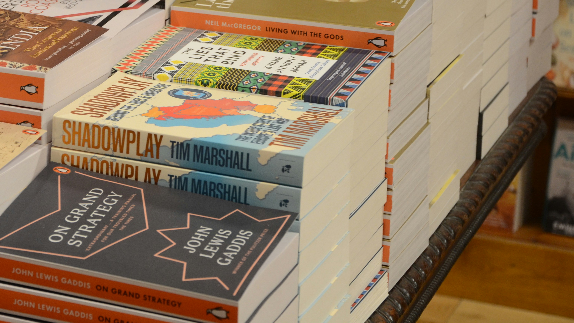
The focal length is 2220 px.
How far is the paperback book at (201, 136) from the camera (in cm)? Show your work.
Endpoints: (61, 109), (339, 151)
True span ~ 22.0 cm
Span in pixels = sqrt((339 - 61)**2 + (151 - 109)**2) = 281 px
Depth = focal length * true span / span in pixels = 2220 * 22.0 / 281 = 173.8 cm
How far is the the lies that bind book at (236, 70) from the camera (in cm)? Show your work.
Endpoints: (129, 53), (365, 80)
True span ~ 19.8 cm
Span in pixels = sqrt((365 - 129)**2 + (80 - 53)**2) = 238 px
Depth = focal length * true span / span in pixels = 2220 * 19.8 / 238 = 184.7 cm
